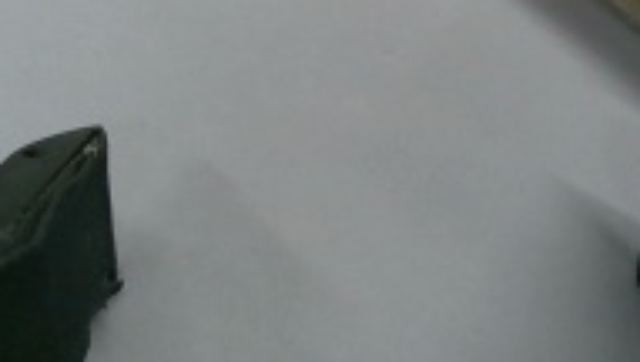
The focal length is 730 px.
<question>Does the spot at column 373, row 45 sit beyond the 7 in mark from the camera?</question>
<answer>No</answer>
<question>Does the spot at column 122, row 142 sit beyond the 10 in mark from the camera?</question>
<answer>No</answer>
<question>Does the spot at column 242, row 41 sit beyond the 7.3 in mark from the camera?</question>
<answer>No</answer>
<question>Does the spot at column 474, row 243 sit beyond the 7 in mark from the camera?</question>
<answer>No</answer>
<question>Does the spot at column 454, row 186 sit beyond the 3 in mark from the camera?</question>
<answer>Yes</answer>
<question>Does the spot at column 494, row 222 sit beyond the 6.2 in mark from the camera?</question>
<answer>No</answer>
